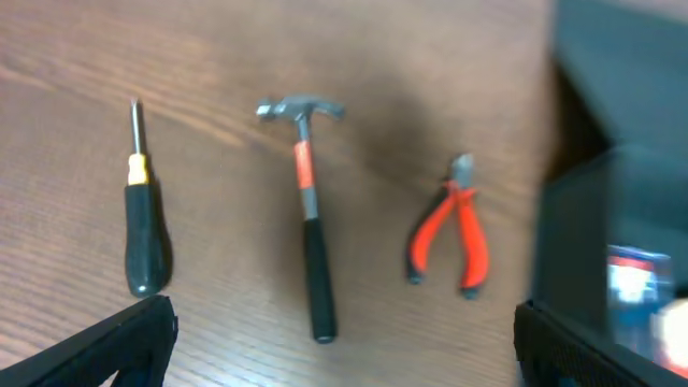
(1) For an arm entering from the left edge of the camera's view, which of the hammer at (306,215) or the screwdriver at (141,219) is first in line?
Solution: the screwdriver
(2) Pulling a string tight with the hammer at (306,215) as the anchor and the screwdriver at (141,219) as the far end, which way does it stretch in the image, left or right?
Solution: left
